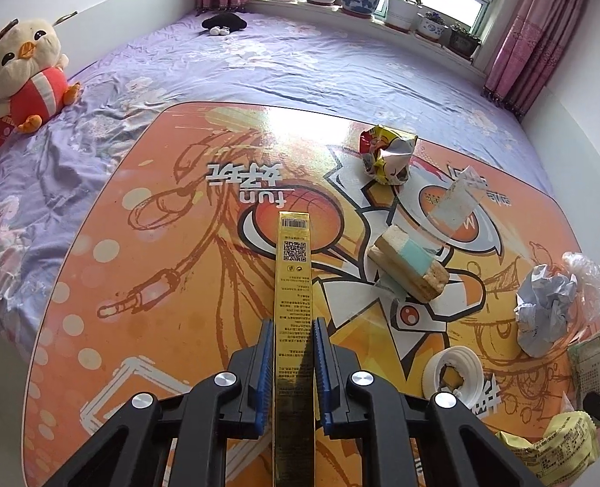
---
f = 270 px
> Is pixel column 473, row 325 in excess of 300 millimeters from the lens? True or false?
False.
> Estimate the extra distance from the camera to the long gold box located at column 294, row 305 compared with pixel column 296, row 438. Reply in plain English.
Depth-wise, the long gold box located at column 294, row 305 exceeds pixel column 296, row 438 by 35 millimeters.
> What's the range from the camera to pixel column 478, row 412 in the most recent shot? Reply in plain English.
The camera depth at pixel column 478, row 412 in the most recent shot is 115 millimeters.
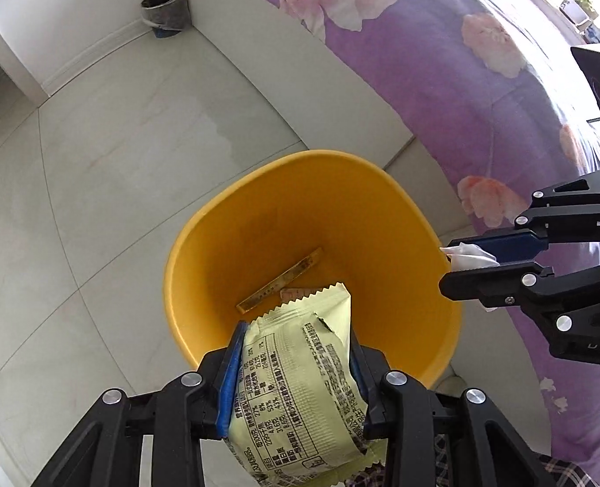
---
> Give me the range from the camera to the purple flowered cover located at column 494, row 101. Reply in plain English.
The z-distance from the camera to the purple flowered cover located at column 494, row 101 is 169 millimeters.
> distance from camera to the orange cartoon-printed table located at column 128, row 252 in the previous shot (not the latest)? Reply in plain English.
The depth of the orange cartoon-printed table located at column 128, row 252 in the previous shot (not the latest) is 142 millimeters.
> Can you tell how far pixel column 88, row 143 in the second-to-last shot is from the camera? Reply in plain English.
The camera depth at pixel column 88, row 143 in the second-to-last shot is 528 millimeters.
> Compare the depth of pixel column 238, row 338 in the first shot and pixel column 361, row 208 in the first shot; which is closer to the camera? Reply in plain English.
Of pixel column 238, row 338 in the first shot and pixel column 361, row 208 in the first shot, the shallower in depth is pixel column 238, row 338 in the first shot.
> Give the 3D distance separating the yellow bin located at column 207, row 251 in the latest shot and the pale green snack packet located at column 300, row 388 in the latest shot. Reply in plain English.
The actual distance between the yellow bin located at column 207, row 251 in the latest shot and the pale green snack packet located at column 300, row 388 in the latest shot is close to 180 millimeters.
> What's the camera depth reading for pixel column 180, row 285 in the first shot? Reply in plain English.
The estimated depth of pixel column 180, row 285 in the first shot from the camera is 137 millimeters.
